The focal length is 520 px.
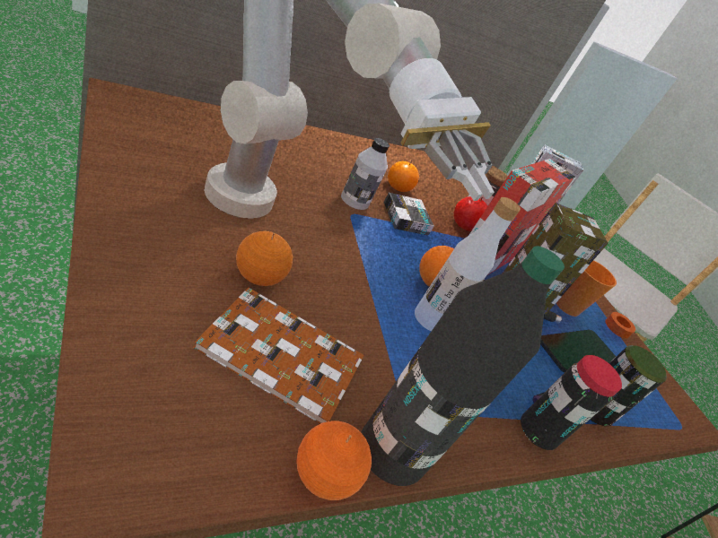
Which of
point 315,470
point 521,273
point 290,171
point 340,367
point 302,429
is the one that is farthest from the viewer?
point 290,171

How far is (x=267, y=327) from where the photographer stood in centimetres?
66.3

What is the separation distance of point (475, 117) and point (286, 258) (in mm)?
303

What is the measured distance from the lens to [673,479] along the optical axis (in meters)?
2.09

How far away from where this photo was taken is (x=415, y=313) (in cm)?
81.4

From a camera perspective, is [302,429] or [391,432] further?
[302,429]

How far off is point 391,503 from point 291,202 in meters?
0.53

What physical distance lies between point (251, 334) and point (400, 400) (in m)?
0.22

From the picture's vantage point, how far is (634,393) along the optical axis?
0.74 m

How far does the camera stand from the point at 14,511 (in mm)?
1157

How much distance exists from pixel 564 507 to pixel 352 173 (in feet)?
4.79

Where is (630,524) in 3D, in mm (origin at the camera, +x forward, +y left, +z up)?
(1824, -957, -900)

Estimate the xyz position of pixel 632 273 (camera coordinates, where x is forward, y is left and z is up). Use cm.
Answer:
(228.0, -120.5, -1.8)

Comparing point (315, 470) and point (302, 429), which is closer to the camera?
point (315, 470)

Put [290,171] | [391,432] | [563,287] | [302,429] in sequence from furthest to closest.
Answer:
[290,171]
[563,287]
[302,429]
[391,432]

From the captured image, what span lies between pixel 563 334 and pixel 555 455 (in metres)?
0.27

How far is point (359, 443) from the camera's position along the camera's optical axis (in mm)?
518

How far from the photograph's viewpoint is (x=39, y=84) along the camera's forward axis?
241.8 cm

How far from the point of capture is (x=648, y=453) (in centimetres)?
78.7

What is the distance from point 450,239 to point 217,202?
46.8 cm

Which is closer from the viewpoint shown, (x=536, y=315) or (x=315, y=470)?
(x=536, y=315)

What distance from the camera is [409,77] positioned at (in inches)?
24.11

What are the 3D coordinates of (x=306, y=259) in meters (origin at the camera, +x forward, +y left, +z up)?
(0.815, 0.083, 0.015)
